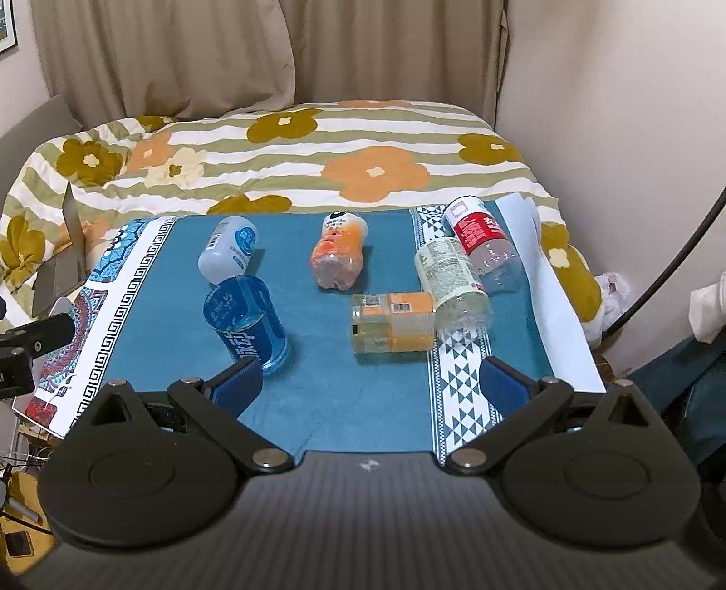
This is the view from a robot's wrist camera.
(1) checking depth order, the surface at column 473, row 346 or the surface at column 414, row 169 nearer the camera?
Solution: the surface at column 473, row 346
(2) Of the surface at column 278, row 133 and the surface at column 408, row 101, which lies nearer to the camera?
Solution: the surface at column 278, row 133
(3) If I'm looking through this camera, how far away is the surface at column 485, row 62? (Unit: millimetres) Roughly is fine.
Solution: about 1172 mm
(4) Estimate depth: the surface at column 140, row 401. (Unit: millimetres) Roughly is fine.
Solution: about 69 mm
(5) Along the viewing direction, how far away is the surface at column 392, row 137? (Unit: millimetres) Roughly is fine.
Solution: about 1003 mm
(6) Checking: how far is the surface at column 485, row 62 from the surface at column 278, row 133? (Unit: millimetres) Roughly is fine.
Solution: about 930 mm
